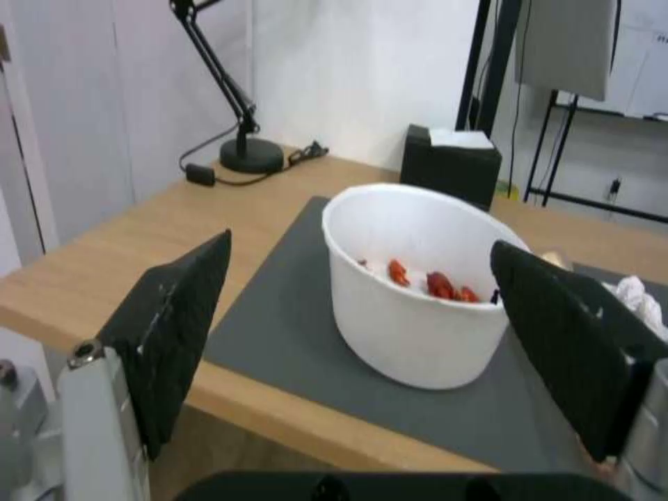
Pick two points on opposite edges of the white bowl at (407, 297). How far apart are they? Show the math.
Physical size ~ 22.0 cm
Edge pixels: (386, 375), (436, 192)
Size in the image = sqrt((436 - 386)**2 + (375 - 192)**2) = 190 px
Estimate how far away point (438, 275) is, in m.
0.441
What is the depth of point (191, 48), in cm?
93.8
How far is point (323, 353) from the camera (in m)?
0.367
